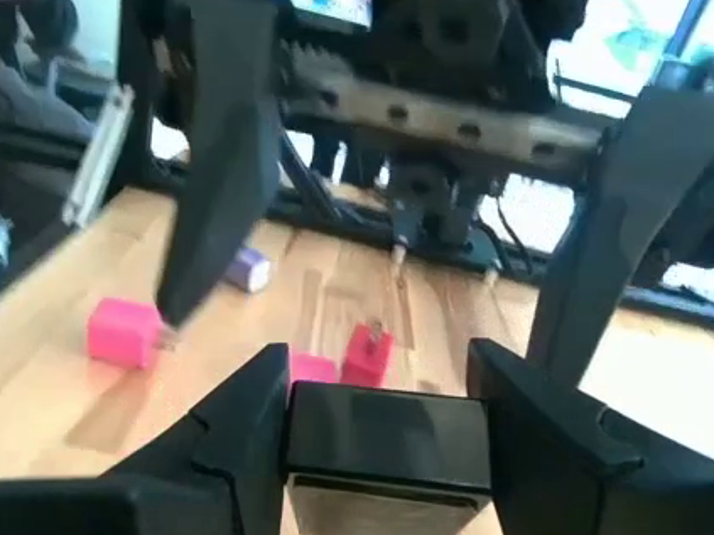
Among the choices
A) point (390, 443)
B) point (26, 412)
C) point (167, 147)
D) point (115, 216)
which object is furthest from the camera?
point (167, 147)

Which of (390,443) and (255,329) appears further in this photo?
(255,329)

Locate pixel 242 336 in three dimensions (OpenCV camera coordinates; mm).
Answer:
(-89, 53, 421)

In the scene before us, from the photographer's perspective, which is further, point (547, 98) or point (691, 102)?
point (547, 98)

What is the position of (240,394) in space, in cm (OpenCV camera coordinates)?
(-1.7, 1.9, 8.0)

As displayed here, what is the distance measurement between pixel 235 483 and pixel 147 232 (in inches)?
19.83

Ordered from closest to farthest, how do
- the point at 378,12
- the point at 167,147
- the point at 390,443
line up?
1. the point at 390,443
2. the point at 378,12
3. the point at 167,147

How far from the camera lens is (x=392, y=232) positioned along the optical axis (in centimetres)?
62.7

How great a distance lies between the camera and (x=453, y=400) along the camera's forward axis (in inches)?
3.73

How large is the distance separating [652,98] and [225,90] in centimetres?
9.8

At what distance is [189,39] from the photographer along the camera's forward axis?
13.8 cm

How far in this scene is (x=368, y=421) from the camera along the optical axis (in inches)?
3.61

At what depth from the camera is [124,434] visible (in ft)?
1.025

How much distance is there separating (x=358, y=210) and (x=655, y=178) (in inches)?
21.51

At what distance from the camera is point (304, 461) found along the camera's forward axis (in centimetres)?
8.7

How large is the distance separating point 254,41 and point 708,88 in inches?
4.16

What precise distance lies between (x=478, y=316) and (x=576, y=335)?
0.447m

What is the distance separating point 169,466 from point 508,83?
128 mm

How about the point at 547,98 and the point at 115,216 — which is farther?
the point at 115,216

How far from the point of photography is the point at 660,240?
0.142 meters

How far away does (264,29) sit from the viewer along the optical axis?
0.132 meters

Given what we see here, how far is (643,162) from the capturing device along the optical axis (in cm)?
12.2

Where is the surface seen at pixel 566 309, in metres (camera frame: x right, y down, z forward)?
(0.042, 0.008, 0.110)
